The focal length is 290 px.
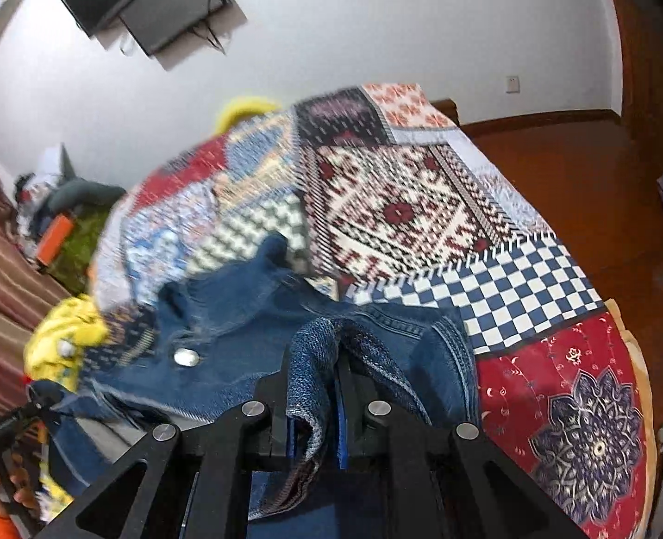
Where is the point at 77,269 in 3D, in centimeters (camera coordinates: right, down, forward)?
(-135.7, -2.0, 108.9)

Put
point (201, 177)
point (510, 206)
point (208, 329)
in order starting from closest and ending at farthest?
point (208, 329)
point (510, 206)
point (201, 177)

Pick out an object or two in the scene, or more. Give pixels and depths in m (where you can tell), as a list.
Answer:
- jacket (235, 328): 0.231 m
- wooden floor (573, 171)
- wall-mounted TV (147, 9)
- metal button (185, 357): 0.231 m
- patchwork bedspread (411, 208): 0.324 m

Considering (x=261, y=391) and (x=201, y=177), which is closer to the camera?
(x=261, y=391)

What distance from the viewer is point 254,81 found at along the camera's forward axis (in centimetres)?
97.8

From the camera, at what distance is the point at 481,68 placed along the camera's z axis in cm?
91.6

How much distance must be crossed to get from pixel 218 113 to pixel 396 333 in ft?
4.148

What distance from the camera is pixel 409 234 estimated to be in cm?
30.4

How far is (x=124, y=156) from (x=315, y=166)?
4.556 ft

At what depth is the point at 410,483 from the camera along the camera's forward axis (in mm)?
47

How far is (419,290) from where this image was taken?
0.260m

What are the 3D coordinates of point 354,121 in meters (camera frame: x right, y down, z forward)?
(0.040, -0.236, 0.413)

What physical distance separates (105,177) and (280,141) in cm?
148.5

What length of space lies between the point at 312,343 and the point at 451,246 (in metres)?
0.226

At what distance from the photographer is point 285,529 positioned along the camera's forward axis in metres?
0.118

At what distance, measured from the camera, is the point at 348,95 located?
1.584 ft

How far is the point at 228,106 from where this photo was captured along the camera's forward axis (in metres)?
1.051

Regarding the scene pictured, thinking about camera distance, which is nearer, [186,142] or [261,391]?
[261,391]
